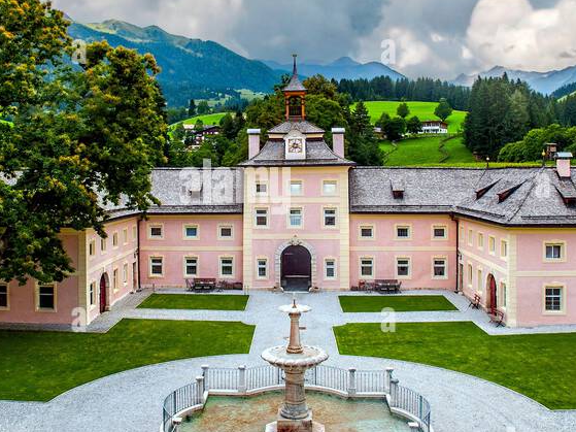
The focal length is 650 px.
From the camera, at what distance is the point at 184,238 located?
44.6m

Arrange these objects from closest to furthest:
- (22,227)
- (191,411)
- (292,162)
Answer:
(191,411)
(22,227)
(292,162)

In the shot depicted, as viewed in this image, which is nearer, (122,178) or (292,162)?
(122,178)

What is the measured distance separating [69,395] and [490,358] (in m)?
17.6

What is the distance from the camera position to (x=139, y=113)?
3012cm

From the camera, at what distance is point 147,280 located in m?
44.8

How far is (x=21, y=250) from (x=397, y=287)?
997 inches

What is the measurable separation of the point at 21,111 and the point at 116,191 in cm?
557

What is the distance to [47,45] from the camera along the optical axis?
27.8m

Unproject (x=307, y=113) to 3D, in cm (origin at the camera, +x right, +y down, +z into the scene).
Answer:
(182, -1064, 6844)

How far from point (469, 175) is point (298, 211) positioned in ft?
40.0

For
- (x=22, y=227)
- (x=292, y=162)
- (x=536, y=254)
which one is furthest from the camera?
(x=292, y=162)

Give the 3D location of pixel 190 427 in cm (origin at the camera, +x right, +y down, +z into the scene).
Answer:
(-316, 672, 2019)

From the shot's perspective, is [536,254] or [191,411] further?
[536,254]

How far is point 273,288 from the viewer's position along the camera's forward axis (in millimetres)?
44437

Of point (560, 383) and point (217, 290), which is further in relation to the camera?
point (217, 290)

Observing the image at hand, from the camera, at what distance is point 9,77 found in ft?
84.0

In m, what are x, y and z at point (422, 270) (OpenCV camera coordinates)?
(8.96, 3.72, 44.55)

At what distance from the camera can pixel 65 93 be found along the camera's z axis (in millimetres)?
28320

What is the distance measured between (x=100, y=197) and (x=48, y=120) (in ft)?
34.7

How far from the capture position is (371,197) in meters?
45.0

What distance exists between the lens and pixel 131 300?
4046 cm

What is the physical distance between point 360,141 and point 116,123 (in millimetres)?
49605
